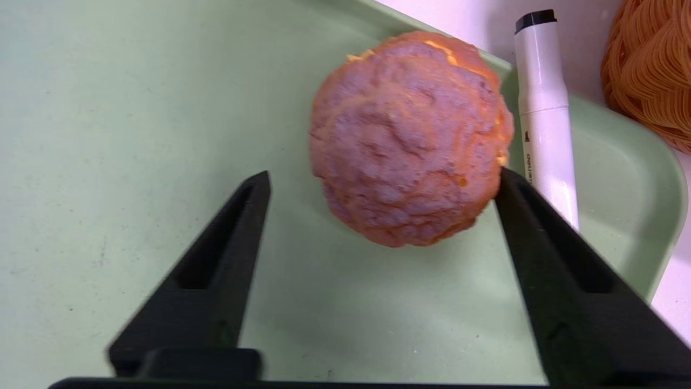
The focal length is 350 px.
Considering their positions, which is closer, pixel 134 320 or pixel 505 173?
pixel 134 320

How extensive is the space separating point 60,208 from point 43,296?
0.039 metres

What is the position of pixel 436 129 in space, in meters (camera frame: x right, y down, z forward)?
(0.024, -0.019, 0.096)

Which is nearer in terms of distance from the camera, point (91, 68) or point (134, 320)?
point (134, 320)

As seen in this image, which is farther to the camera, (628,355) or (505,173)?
(505,173)

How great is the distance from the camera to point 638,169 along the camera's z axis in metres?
0.155

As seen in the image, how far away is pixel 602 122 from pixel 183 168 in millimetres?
182

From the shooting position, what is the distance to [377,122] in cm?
9.8

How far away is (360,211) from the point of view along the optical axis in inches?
4.24

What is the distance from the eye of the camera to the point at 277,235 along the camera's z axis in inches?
6.01

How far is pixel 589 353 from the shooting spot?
66 millimetres

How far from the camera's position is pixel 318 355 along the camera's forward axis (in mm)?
153

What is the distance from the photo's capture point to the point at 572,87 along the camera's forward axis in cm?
15.8

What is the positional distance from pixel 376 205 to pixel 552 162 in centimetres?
7.6

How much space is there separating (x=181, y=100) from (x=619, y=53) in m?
0.185

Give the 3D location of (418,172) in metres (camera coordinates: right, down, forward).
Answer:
(0.019, -0.007, 0.098)

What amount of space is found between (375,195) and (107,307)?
131 millimetres

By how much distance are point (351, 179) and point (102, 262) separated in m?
0.121

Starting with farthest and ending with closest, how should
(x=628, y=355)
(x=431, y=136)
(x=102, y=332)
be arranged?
(x=102, y=332) → (x=431, y=136) → (x=628, y=355)

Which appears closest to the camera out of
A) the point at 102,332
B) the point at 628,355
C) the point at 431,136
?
the point at 628,355

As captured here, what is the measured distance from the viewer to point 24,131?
0.150m

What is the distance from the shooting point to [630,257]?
15.6cm

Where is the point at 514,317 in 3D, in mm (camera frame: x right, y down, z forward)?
(74, 54, 155)
